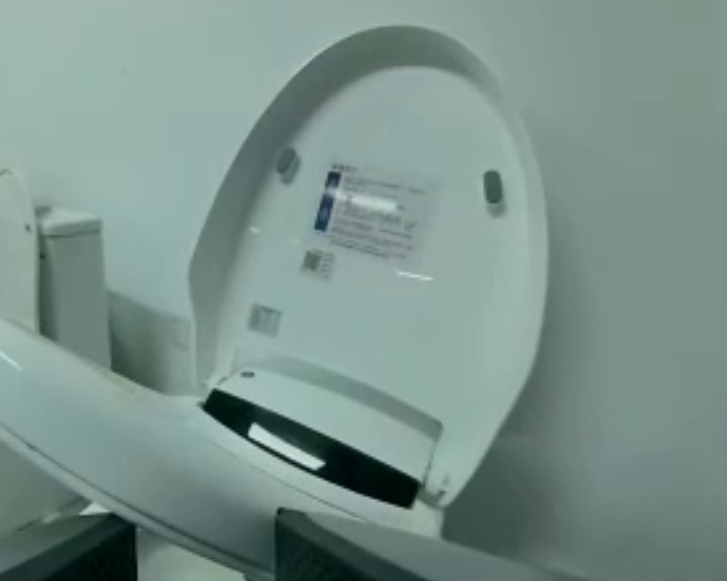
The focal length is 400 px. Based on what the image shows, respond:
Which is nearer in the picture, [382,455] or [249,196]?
[382,455]

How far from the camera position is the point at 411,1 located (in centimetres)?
52.4

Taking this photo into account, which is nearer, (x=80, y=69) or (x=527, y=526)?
(x=527, y=526)

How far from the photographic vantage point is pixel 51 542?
0.192 ft

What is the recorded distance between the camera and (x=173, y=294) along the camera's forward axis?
0.83 metres

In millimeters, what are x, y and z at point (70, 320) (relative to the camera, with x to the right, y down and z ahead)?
(-551, 55, 615)

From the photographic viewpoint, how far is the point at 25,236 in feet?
1.78

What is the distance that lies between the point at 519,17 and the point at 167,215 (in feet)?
2.38

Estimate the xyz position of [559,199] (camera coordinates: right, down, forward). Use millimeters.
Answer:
(249, -112, 515)

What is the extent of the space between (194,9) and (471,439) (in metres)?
0.87

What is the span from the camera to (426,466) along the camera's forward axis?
471 mm

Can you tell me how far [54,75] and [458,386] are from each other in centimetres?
131.9

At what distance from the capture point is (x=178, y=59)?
0.69 meters

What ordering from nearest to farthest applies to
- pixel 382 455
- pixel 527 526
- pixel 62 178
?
1. pixel 382 455
2. pixel 527 526
3. pixel 62 178

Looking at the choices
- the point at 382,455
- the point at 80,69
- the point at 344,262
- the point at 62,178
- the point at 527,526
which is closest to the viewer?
the point at 382,455

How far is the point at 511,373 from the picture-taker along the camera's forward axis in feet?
1.37

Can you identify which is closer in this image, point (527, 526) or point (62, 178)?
point (527, 526)

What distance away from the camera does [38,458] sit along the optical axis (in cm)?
7.2

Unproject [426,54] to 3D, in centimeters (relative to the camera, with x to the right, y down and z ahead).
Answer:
(9.5, -29.2, 48.7)

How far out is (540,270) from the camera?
0.41 metres

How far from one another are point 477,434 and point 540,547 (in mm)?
334

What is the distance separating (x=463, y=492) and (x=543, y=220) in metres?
0.44

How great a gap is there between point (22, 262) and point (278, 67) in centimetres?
59.9
